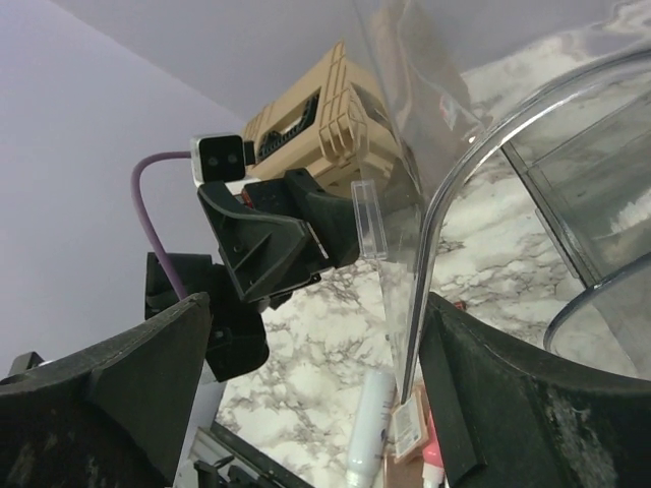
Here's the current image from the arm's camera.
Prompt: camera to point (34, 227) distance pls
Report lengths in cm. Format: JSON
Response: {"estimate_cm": 74.5}

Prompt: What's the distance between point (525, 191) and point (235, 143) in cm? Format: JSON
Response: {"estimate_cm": 37.9}

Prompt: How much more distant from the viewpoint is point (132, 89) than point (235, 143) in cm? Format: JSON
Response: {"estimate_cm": 52.0}

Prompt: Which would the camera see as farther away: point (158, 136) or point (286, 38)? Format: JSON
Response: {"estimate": "point (158, 136)"}

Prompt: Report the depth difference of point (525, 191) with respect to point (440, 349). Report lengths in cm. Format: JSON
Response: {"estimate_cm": 40.5}

